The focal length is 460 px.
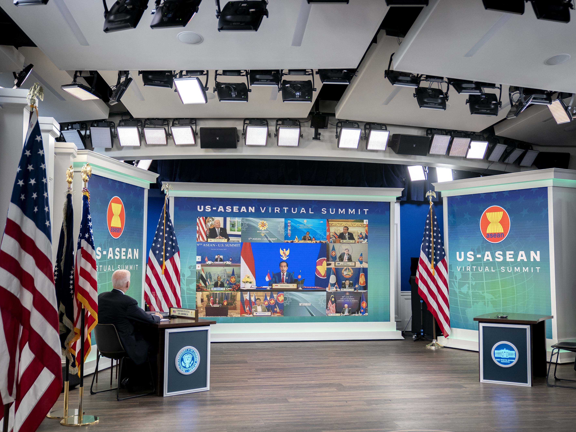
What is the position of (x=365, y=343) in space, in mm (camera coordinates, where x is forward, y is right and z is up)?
(9020, 1519, -2509)

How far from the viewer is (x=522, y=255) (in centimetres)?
787

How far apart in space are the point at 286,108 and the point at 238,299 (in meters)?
4.01

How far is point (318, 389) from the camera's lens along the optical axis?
18.5 feet

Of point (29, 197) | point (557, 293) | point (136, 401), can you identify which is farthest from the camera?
point (557, 293)

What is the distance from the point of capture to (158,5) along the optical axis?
4.09m

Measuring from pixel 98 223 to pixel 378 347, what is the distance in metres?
5.40

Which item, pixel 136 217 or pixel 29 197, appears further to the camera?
pixel 136 217

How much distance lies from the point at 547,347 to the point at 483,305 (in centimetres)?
120

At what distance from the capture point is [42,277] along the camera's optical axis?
3110mm

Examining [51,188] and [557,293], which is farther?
[557,293]

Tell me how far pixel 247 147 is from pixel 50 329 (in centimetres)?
570

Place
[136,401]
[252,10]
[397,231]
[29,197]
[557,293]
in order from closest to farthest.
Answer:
[29,197], [252,10], [136,401], [557,293], [397,231]

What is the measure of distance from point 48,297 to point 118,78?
3714 mm

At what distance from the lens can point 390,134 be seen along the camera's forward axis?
8.64 metres

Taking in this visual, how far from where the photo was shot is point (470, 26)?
418 centimetres

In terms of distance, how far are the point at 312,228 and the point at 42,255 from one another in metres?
6.89

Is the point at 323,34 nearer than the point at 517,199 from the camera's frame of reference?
Yes

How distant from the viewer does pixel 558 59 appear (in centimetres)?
477

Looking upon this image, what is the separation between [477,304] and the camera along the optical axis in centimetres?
837

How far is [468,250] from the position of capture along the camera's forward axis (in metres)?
8.54

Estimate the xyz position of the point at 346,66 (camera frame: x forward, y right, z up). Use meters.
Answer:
(5.06, 0.65, 1.65)

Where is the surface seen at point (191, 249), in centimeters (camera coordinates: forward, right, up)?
(932, -194, -68)
